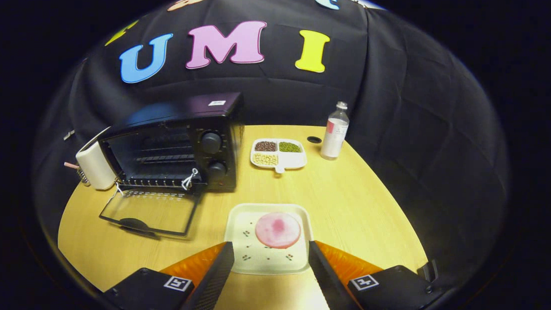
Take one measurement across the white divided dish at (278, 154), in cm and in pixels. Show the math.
True size ≈ 15.6 cm
Opposite edges: (250, 155), (306, 155)
Apparent size = 306 − 250 = 56 px
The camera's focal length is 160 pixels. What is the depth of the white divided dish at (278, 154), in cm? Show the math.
Distance from the camera = focal length × true size / apparent size = 160 × 15.6 / 56 = 44.6 cm
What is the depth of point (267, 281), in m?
0.201
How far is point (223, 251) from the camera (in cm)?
11.9
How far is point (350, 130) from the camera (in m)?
0.933
